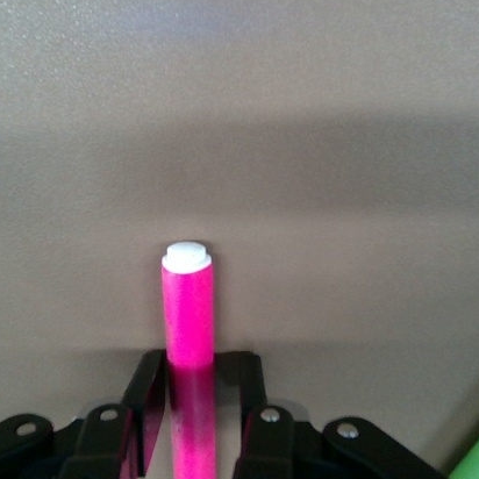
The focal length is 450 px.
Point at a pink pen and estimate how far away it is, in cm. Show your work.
Position in the image: (186, 264)
Opposite edges: (168, 369), (212, 368)
Apparent span = √((212 − 168)² + (369 − 368)²) = 44 px
Physical span ≈ 1.4 cm
Distance = focal length × physical span ÷ apparent span = 450 × 1.4 ÷ 44 = 14.3 cm
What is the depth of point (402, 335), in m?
0.152
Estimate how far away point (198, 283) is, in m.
0.133
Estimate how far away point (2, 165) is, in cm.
13.8
